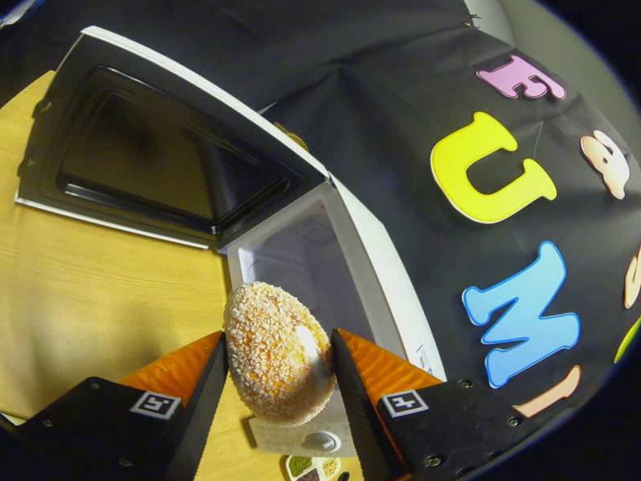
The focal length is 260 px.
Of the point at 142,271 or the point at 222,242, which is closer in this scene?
the point at 142,271

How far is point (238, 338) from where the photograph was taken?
0.117 metres

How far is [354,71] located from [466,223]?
798 mm

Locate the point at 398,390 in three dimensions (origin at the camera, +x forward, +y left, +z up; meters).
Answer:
(0.083, -0.034, -0.068)

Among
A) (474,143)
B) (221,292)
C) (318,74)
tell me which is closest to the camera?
(221,292)

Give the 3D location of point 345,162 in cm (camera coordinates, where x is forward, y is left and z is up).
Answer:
(81.2, -8.9, 29.3)

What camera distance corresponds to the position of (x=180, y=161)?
0.242m

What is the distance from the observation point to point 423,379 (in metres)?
0.088

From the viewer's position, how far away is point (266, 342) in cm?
11.3

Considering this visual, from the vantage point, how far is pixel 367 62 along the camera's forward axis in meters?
0.817

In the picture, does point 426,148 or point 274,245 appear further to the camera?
point 426,148

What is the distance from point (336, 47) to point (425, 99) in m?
0.539

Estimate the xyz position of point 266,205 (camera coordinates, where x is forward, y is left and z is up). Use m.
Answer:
(0.364, 0.079, 0.059)

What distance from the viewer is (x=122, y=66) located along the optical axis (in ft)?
0.362

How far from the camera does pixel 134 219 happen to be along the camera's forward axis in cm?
26.9

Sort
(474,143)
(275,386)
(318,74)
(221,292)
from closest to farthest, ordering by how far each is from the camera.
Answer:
(275,386)
(221,292)
(474,143)
(318,74)

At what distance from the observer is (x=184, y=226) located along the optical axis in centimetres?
33.5

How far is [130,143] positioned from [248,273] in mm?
288

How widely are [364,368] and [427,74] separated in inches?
40.76

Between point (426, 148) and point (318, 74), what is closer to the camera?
point (426, 148)

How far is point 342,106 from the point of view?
84.1 centimetres

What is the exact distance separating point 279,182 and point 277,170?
0.087 ft

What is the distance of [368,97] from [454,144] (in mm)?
389
